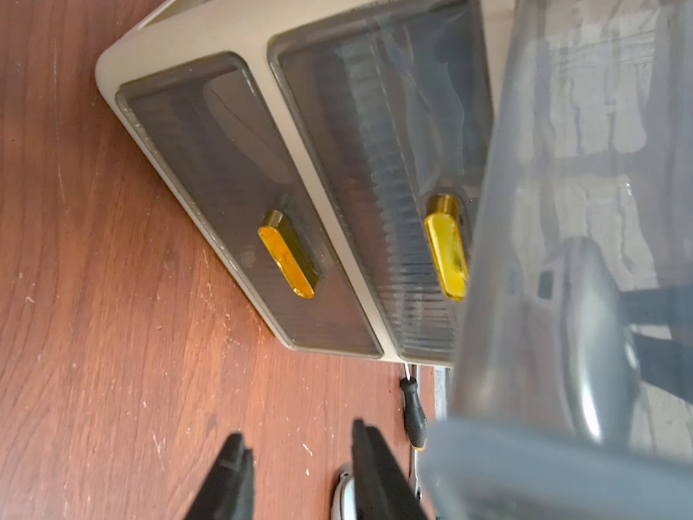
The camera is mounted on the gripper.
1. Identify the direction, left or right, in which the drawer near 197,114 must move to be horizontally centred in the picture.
right
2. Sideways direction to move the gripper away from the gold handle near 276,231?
right
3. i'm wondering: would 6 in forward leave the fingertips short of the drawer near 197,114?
No.
